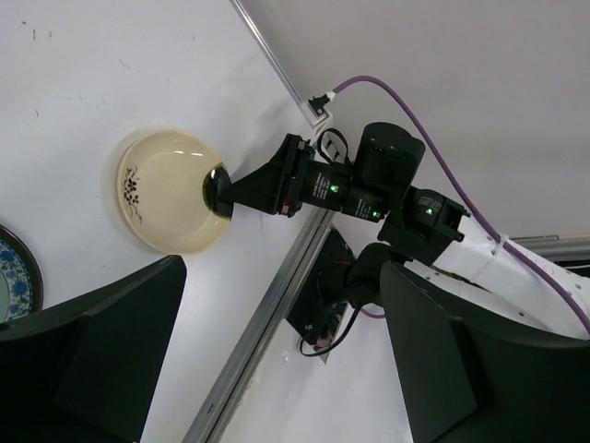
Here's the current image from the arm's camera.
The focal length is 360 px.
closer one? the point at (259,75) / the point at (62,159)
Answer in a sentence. It's the point at (62,159).
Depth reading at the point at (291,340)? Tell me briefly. Close to 21.4 inches.
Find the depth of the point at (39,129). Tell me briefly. Maybe 13.5 inches.
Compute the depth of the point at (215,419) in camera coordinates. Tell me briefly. Depth: 17.3 inches.
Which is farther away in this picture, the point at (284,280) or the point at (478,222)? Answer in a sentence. The point at (284,280), it's more distant.
